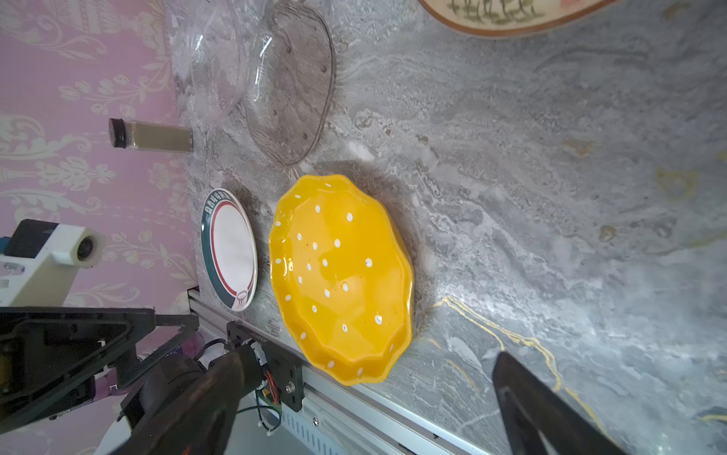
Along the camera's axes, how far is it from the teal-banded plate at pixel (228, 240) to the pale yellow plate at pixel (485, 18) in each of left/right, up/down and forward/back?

Right 29.8cm, up 14.1cm, back 27.4cm.

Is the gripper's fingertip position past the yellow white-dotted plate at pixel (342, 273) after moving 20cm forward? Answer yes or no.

Yes.

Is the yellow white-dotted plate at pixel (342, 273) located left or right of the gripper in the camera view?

Left.

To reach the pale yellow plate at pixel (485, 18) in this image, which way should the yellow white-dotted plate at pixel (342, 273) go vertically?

Up.

